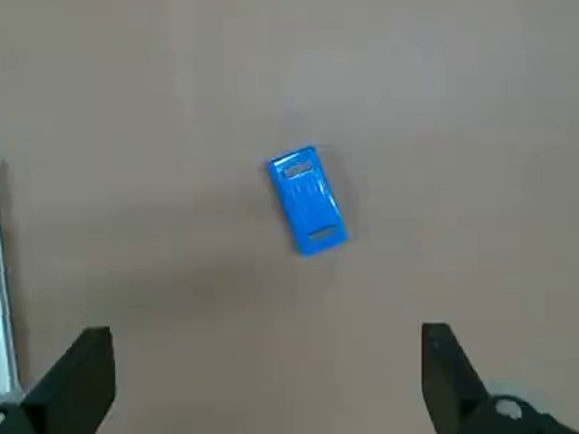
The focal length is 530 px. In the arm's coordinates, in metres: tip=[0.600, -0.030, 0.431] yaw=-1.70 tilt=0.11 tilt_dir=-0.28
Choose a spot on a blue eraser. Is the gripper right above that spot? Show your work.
Blue eraser: at (296, 175)
Going straight down, the gripper lands at: (287, 196)
Offset right in the picture ≈ 0.010 m
Offset up in the picture ≈ 0.022 m
Picture right, in the arm's axes = (cos(yaw), sin(yaw)) = (cos(-1.70), sin(-1.70)) = (-0.129, -0.992)
Picture up, in the arm's axes = (-sin(yaw), cos(yaw)) = (0.992, -0.129)
Move = offset right * picture right + offset up * picture up = 0.010 * (-0.129, -0.992) + 0.022 * (0.992, -0.129) = (0.021, -0.013) m
New position = tip + move = (0.600, -0.030) + (0.021, -0.013) = (0.621, -0.043) m
Length of the move = sqrt(0.021^2 + (-0.013)^2) = 0.025 m
Lined up (within 0.02 m)? 0.025 >= 0.02, so no
